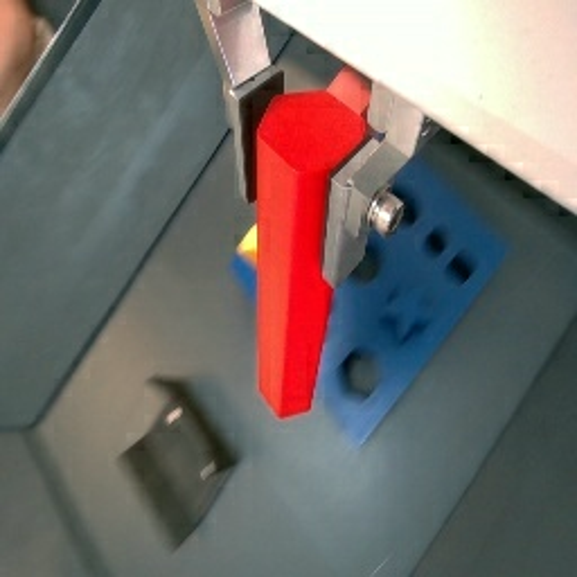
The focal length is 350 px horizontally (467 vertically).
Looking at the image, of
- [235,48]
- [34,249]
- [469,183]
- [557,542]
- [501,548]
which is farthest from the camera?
[34,249]

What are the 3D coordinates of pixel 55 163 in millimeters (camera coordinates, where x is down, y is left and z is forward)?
(-130, 315, 483)

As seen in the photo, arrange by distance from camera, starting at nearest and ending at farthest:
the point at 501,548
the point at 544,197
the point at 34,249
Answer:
the point at 501,548, the point at 544,197, the point at 34,249

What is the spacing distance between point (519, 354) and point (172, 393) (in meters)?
0.413

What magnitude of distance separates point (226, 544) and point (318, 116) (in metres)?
0.438

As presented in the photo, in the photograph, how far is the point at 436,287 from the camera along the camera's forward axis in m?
0.384

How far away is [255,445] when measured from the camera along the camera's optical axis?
0.457 m

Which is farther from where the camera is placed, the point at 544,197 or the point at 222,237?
the point at 222,237

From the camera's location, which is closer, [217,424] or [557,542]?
[557,542]

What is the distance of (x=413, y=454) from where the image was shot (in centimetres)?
40.6

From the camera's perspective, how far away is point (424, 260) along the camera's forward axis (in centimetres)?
39.2

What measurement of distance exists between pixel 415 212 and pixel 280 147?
333 millimetres

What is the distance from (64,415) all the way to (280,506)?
357mm

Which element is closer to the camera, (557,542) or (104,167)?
(557,542)

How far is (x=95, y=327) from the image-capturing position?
546mm

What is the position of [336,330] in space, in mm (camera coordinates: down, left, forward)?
(36, -63, 404)

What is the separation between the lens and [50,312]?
52.1cm

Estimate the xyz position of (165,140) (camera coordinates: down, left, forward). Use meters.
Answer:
(-0.164, 0.173, 0.520)

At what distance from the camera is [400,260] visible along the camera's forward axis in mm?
399

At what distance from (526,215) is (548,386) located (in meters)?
0.152

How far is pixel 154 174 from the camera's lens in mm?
525

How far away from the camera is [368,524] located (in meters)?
0.406

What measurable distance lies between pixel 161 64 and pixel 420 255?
0.404 m
